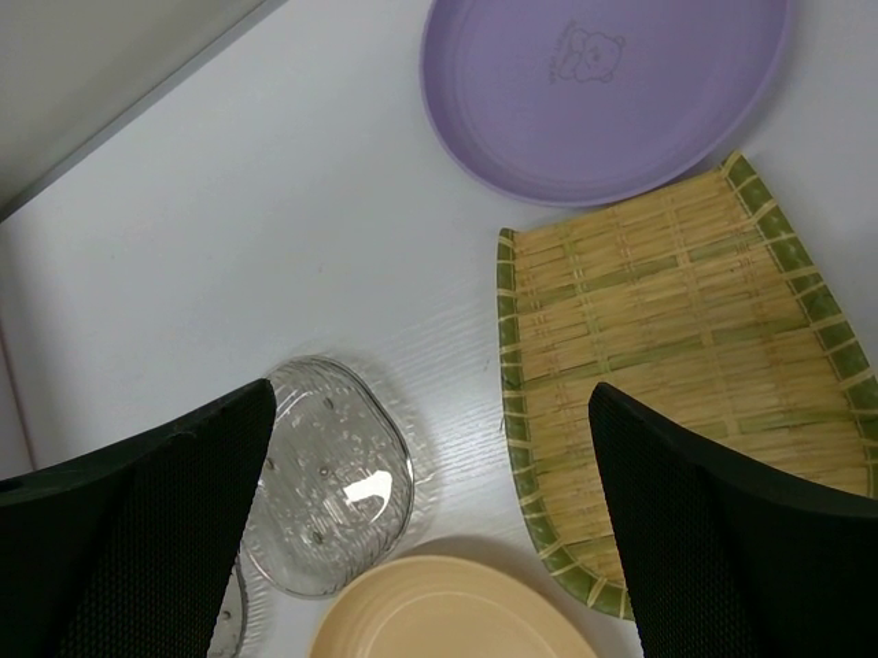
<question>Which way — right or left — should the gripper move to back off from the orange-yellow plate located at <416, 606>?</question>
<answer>right</answer>
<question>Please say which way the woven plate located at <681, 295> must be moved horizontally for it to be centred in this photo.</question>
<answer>left</answer>
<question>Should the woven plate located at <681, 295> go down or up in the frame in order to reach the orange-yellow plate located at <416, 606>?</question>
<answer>down</answer>
